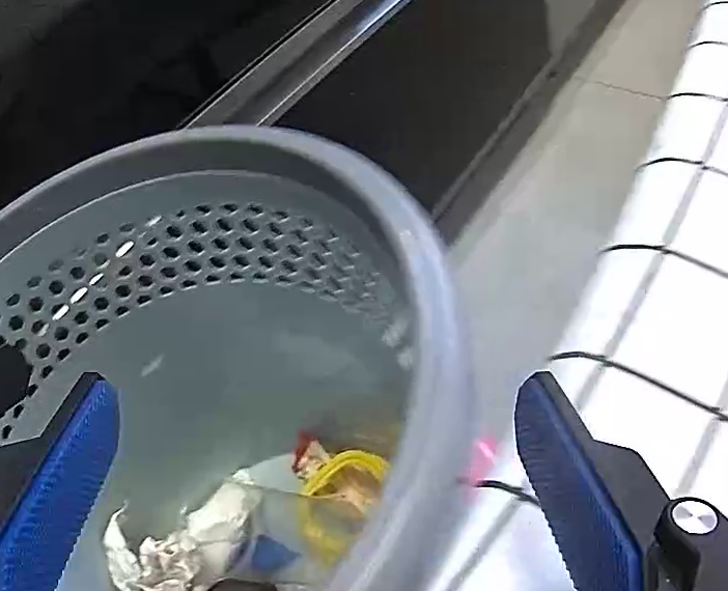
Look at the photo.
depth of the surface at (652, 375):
6.9 inches
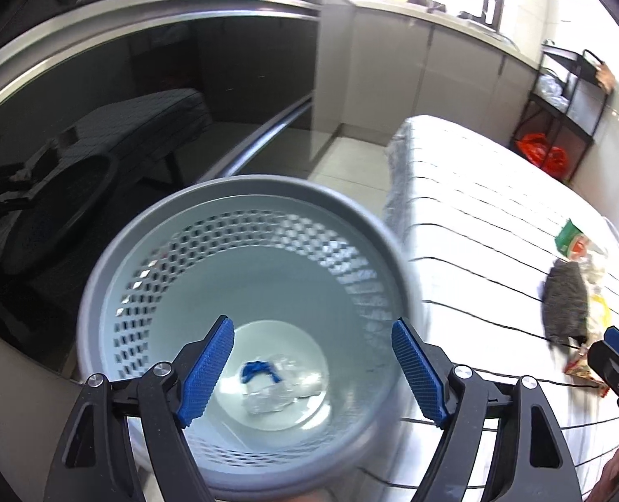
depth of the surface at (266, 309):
14.8 inches
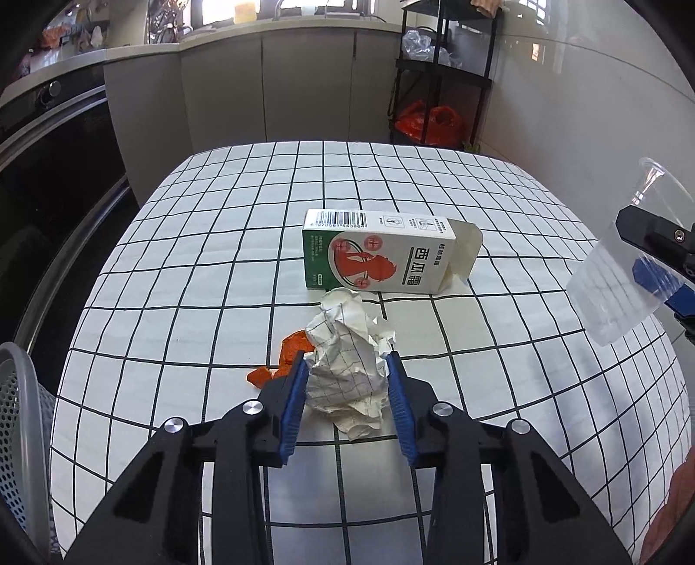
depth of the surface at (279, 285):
7.7 inches
